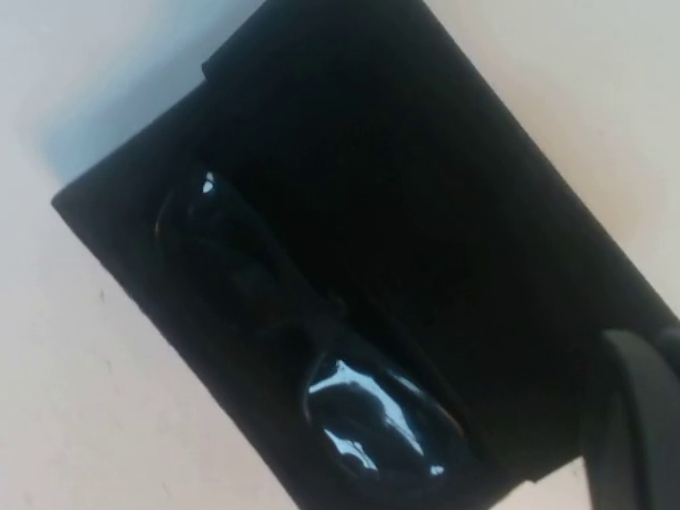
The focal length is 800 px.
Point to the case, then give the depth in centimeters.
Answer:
[426, 177], 26.1 centimeters

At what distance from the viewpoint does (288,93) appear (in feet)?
0.861

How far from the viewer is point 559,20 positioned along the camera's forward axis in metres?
0.309

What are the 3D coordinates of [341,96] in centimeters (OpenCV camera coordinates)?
(0.1, -5.2, 26.2)

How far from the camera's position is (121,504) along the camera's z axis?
298mm

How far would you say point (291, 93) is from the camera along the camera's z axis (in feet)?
0.861

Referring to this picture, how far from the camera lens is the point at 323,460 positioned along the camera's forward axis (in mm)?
265

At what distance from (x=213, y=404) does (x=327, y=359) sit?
0.193 feet

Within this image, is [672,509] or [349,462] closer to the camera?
[672,509]

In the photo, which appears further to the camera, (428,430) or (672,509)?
(428,430)

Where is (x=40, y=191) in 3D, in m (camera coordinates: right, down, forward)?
(-0.113, -0.024, 0.305)

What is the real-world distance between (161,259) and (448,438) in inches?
4.38

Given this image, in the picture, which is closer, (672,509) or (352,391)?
(672,509)

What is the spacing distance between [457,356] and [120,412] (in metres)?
0.128

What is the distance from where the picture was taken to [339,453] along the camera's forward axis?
26.5 centimetres

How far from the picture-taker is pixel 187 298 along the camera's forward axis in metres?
0.265

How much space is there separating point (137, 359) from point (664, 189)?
0.684 ft

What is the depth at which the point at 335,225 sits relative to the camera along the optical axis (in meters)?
0.262
